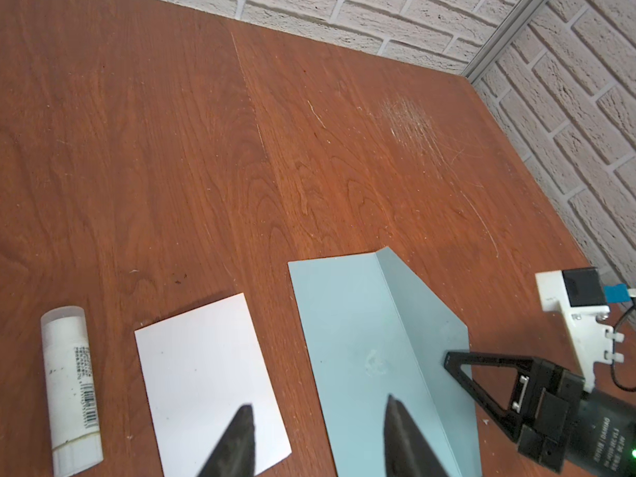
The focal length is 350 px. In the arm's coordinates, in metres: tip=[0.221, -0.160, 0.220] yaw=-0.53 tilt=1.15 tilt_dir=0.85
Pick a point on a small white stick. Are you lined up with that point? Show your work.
Small white stick: pixel (69, 391)
Where the gripper would land if lowered straight down: (195, 473)
Offset right in the picture ≈ -0.089 m
Offset up in the picture ≈ 0.038 m
Picture right, in the arm's axes = (cos(yaw), sin(yaw)) = (cos(-0.53), sin(-0.53)) = (0.863, -0.506)
Picture up, in the arm's axes = (-sin(yaw), cos(yaw)) = (0.506, 0.863)
Move = offset right × picture right + offset up × picture up = -0.089 × (0.863, -0.506) + 0.038 × (0.506, 0.863) = (-0.058, 0.078) m
Target = tip + move = (0.221, -0.160) + (-0.058, 0.078) = (0.163, -0.082) m
Distance to move = √((-0.058)² + 0.078²) = 0.097 m
Lined up (within 0.02 m)? 0.097 ≥ 0.02, so no
